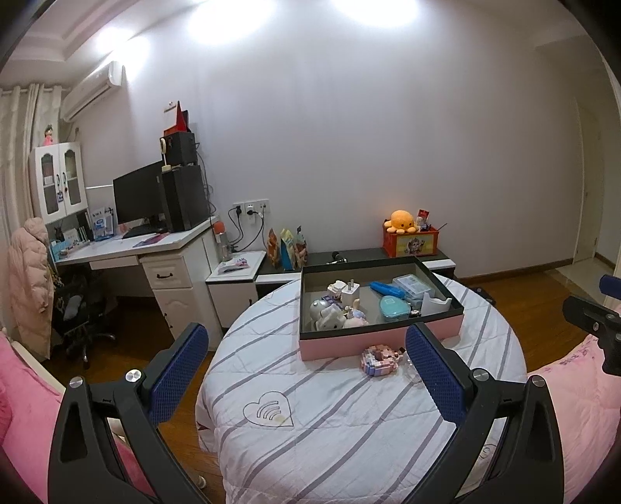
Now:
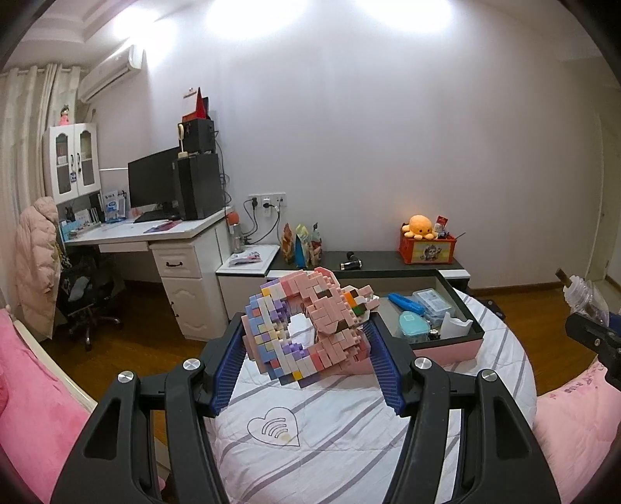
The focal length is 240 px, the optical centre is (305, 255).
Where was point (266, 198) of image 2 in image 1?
[249, 206]
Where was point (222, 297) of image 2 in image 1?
[213, 304]
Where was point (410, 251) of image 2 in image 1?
[394, 246]
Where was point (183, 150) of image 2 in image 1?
[166, 164]
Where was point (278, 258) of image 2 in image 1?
[265, 262]
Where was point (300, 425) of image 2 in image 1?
[292, 406]
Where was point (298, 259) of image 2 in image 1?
[285, 263]
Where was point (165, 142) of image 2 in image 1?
[148, 157]
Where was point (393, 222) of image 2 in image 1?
[376, 220]
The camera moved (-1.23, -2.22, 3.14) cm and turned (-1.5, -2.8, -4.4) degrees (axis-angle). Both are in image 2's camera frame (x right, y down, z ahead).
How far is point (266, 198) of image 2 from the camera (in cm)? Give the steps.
In image 1: (249, 206)
Lens distortion: small
Without the rotation = (249, 206) rotated by (1.5, 2.8, 4.4) degrees = (265, 196)
Parallax in y = 196 - 198 = -2 px, too small to triangulate
Estimated depth ≈ 148.5 cm
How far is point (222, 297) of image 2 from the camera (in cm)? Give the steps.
In image 1: (213, 304)
Lens distortion: small
Without the rotation = (213, 304) rotated by (1.5, 2.8, 4.4) degrees = (223, 290)
Parallax in y = 290 - 297 = -7 px, too small to triangulate
Estimated depth ≈ 136.7 cm
